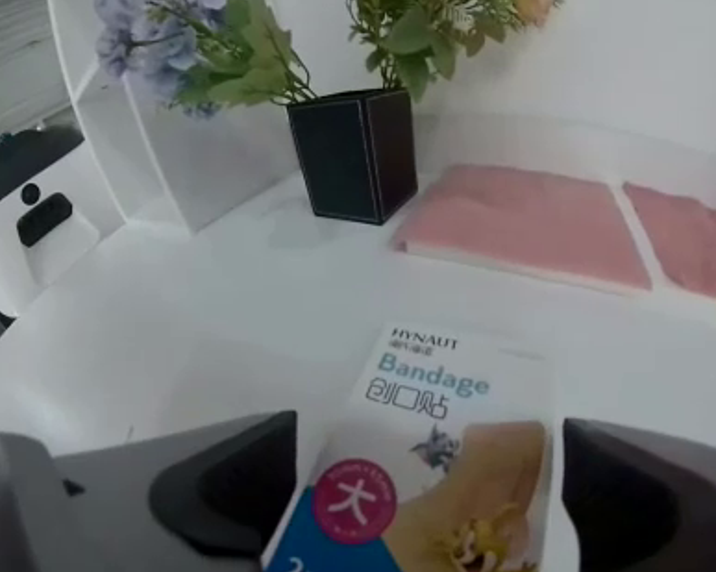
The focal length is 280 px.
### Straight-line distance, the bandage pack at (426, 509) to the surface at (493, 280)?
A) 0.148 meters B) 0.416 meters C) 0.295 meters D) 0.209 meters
A)

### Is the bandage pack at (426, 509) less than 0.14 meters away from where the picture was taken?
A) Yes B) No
A)

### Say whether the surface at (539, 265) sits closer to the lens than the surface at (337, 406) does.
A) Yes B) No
B)

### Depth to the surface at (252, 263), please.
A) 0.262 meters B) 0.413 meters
A)

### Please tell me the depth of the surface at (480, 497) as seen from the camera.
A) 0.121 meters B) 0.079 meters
B)

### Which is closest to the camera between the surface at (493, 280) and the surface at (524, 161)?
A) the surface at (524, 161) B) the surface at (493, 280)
B)

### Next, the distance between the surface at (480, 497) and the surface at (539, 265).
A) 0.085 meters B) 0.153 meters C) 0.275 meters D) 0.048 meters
B)

